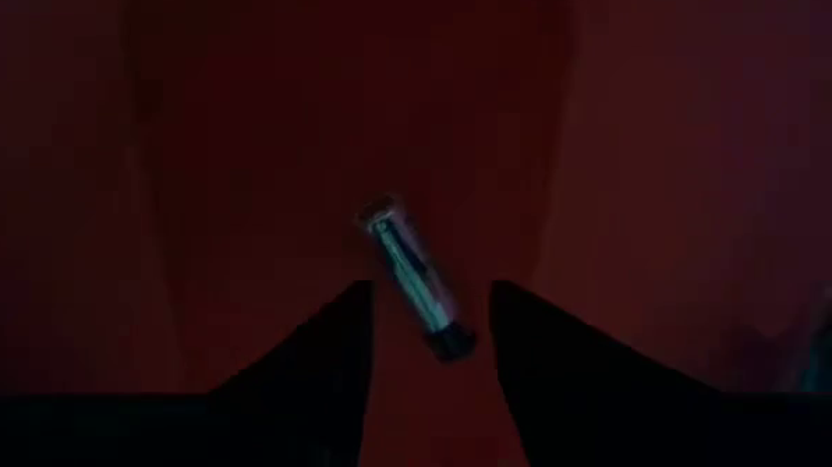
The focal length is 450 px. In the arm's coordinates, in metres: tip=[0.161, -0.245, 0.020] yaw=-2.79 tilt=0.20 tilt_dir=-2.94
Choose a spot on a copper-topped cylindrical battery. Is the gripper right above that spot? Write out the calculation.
Copper-topped cylindrical battery: pixel (383, 223)
Where the gripper would land: (415, 272)
Gap right in the image ≈ -0.008 m
Gap up in the image ≈ 0.014 m
Image right, in the arm's axes = (cos(yaw), sin(yaw)) = (cos(-2.79), sin(-2.79)) = (-0.939, -0.344)
Image up, in the arm's axes = (-sin(yaw), cos(yaw)) = (0.344, -0.939)
Move = gap right * image right + gap up * image up = -0.008 * (-0.939, -0.344) + 0.014 * (0.344, -0.939) = (0.012, -0.010) m
Target = tip + move = (0.161, -0.245) + (0.012, -0.010) = (0.173, -0.255) m
Distance to move = sqrt(0.012^2 + (-0.010)^2) = 0.016 m
Lined up (within 0.02 m)? 0.016 < 0.02, so yes
